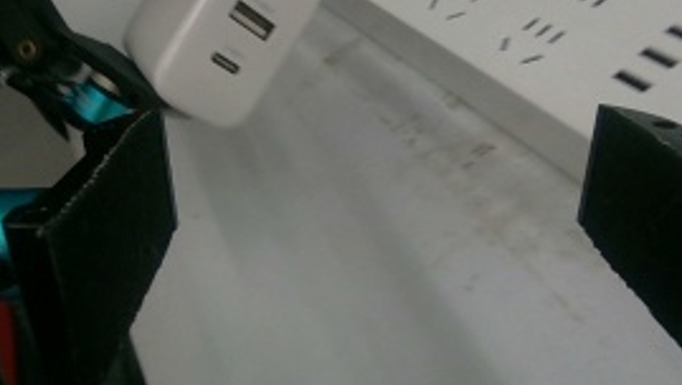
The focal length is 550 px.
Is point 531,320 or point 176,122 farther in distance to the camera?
point 176,122

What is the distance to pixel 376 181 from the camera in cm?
23.5

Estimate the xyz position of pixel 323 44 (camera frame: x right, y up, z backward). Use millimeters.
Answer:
(-9, 79, -291)

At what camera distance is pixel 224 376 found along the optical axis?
0.208 metres

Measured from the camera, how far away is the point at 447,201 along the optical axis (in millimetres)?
221

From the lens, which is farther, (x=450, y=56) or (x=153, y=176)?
(x=450, y=56)

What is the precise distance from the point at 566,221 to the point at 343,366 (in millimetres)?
96

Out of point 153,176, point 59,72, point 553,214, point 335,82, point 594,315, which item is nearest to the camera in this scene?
point 153,176

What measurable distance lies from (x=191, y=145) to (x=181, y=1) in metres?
0.140

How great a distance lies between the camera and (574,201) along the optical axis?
8.11 inches

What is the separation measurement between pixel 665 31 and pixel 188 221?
0.682ft

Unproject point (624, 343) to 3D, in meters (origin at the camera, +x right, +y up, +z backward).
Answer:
(0.089, -0.047, -0.176)

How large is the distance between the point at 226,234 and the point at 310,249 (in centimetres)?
4.1

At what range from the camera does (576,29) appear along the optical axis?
0.210 m

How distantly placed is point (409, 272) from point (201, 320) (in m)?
0.086

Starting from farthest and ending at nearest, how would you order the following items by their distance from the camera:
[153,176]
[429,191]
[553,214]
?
1. [429,191]
2. [553,214]
3. [153,176]

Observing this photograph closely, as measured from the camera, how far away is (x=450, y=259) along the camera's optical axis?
0.679ft

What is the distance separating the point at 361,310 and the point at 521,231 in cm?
6.6

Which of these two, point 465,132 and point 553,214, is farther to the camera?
point 465,132

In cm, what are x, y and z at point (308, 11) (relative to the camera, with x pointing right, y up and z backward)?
(-0.9, 5.0, -15.0)

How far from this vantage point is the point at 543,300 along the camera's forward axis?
19.0 centimetres

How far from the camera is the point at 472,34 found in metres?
0.225

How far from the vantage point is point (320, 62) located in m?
0.284
